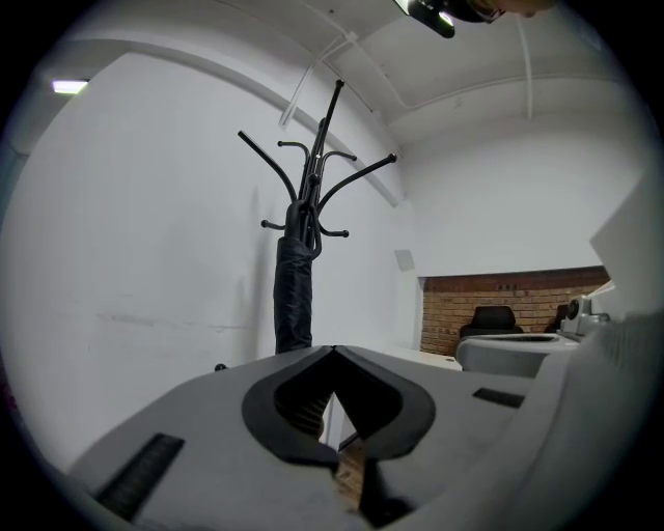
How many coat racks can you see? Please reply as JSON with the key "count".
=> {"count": 1}
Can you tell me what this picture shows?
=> A wide-angle view over a grey and black gripper shows a black coat rack against a white wall, with a brick wall and dark chairs in the background.
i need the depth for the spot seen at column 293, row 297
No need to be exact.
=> About 24cm
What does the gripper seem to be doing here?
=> Possibly approaching a coat rack
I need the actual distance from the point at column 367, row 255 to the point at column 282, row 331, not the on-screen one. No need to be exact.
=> About 97cm
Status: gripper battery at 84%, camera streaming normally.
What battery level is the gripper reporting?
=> 84%
